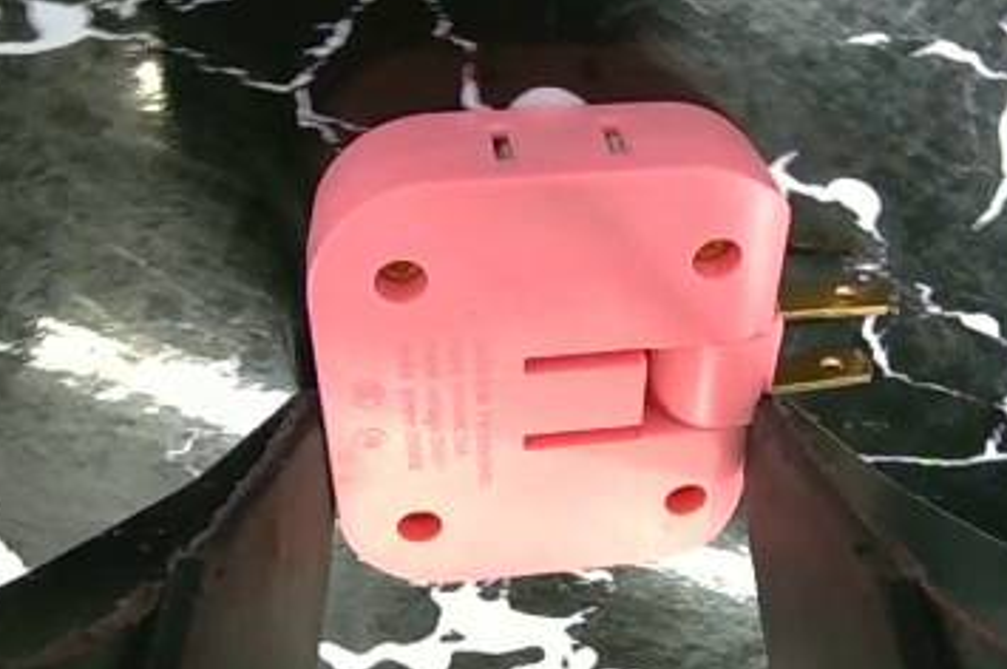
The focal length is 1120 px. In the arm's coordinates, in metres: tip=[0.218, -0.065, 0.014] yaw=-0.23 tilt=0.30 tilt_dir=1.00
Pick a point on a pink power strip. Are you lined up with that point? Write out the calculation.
Pink power strip: pixel (548, 327)
Spot straight below the gripper: (542, 425)
Gap right in the picture ~ 0.000 m
Gap up in the picture ~ 0.025 m
Picture right, in the arm's axes = (cos(yaw), sin(yaw)) = (cos(-0.23), sin(-0.23)) = (0.974, -0.228)
Picture up, in the arm's axes = (-sin(yaw), cos(yaw)) = (0.228, 0.974)
Move = gap right * picture right + gap up * picture up = 0.000 * (0.974, -0.228) + 0.025 * (0.228, 0.974) = (0.006, 0.024) m
Target = tip + move = (0.218, -0.065) + (0.006, 0.024) = (0.224, -0.041) m
Length of the move = sqrt(0.006**2 + 0.024**2) = 0.025 m
Lined up (within 0.02 m)? 0.025 >= 0.02, so no
